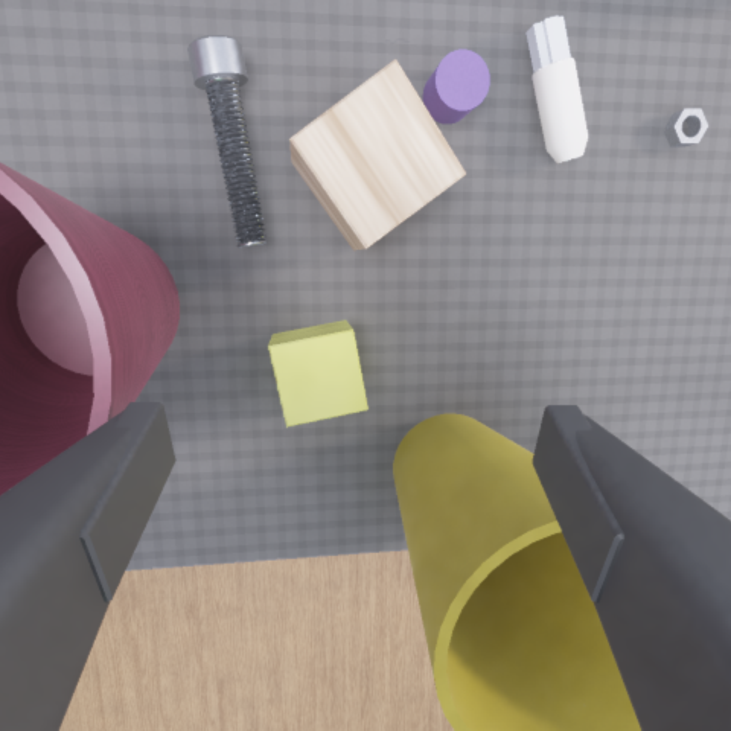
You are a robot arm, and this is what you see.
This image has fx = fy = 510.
To point straight at the cap, the robot's hand shifts in its camera picture up.
In the gripper's forward direction, the gap from the tips to the block at column 375, row 157 measures 94 millimeters.
The approach depth from the fingertips to the plug is about 137 millimeters.
